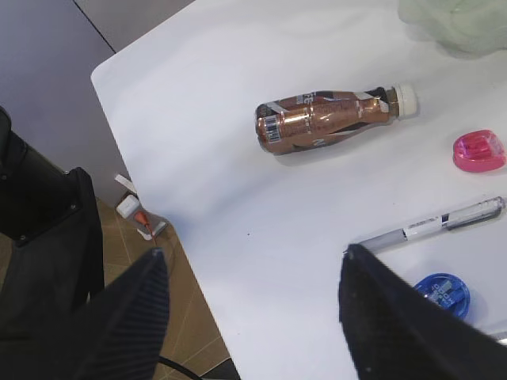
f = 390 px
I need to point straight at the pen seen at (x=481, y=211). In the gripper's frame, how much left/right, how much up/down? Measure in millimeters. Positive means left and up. -196, -91
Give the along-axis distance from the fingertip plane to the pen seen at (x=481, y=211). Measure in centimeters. 18.1
